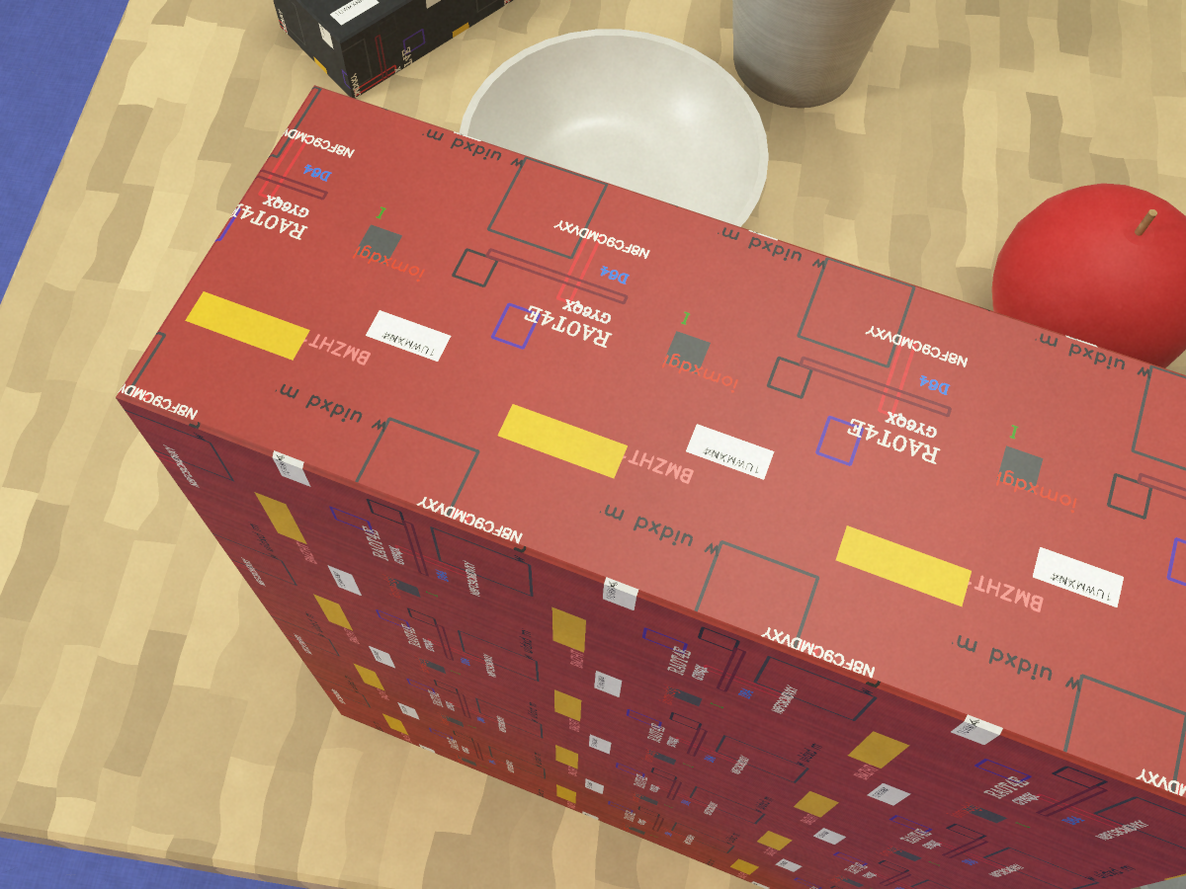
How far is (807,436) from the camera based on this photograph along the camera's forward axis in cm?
18.2

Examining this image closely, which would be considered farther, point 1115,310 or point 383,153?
point 1115,310

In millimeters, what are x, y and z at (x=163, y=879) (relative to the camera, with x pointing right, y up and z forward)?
(-388, -394, 1113)

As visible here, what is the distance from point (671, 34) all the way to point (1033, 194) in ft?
0.502

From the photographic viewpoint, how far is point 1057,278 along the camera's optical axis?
0.381 meters

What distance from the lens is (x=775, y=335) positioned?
0.189 metres

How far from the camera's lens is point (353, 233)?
0.195 meters

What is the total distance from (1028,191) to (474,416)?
0.343 metres

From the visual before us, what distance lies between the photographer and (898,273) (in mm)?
442

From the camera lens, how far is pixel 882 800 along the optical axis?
21.7 centimetres

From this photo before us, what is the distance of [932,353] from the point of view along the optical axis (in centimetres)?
18.8

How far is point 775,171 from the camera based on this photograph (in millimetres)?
460

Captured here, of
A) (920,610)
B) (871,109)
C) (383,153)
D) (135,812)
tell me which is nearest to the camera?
(920,610)

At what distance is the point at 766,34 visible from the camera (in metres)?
0.440

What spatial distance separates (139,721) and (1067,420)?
0.290 m

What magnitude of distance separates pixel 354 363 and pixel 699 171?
0.291 m

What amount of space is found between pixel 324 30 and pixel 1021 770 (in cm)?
37.1

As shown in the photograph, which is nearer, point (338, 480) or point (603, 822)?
point (338, 480)

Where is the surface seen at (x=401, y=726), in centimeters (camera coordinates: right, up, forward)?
(-5.4, -7.9, 34.6)

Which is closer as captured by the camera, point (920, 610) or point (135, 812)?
point (920, 610)

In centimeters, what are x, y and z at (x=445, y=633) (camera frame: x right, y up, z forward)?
(-2.8, -3.6, 23.2)

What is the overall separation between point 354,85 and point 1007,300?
0.250 meters

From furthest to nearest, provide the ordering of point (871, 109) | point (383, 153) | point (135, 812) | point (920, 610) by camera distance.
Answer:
point (871, 109) → point (135, 812) → point (383, 153) → point (920, 610)
